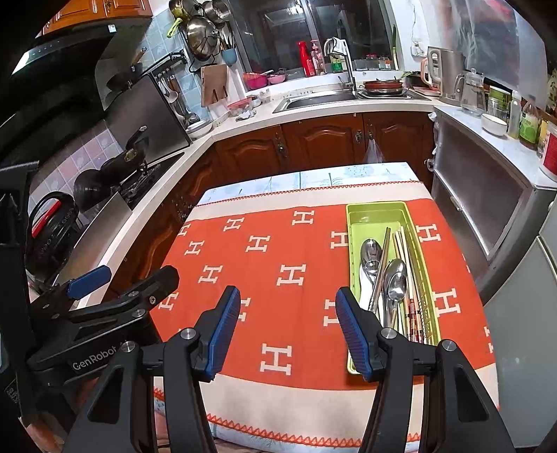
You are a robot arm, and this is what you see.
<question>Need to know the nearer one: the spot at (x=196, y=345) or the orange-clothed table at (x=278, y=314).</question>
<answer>the spot at (x=196, y=345)</answer>
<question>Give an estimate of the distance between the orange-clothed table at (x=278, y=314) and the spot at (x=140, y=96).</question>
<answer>42.7 inches</answer>
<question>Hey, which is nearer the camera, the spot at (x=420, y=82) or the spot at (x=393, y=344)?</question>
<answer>the spot at (x=393, y=344)</answer>
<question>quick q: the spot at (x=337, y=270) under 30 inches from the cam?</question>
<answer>yes</answer>
